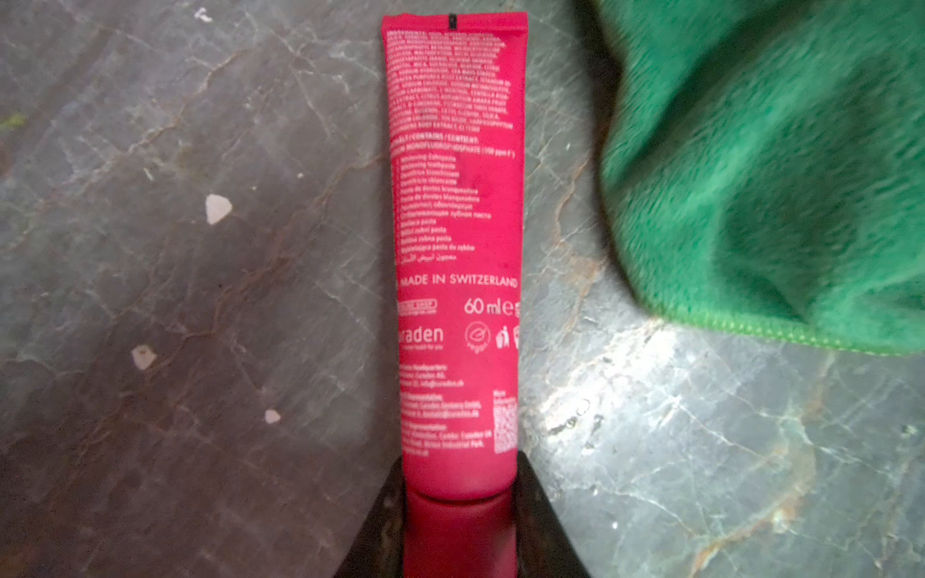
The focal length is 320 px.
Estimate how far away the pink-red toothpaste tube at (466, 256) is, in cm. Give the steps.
Physical size ≈ 3.3 cm
Edge pixels: (395, 258), (521, 256)
Size in the image = √((521 − 395)² + (258 − 256)²) = 126 px
Distance from the camera = focal length × physical size ÷ size in the image = 320 × 3.3 ÷ 126 = 8.4 cm
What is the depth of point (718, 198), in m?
0.091
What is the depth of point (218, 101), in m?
0.104
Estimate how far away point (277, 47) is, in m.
0.105
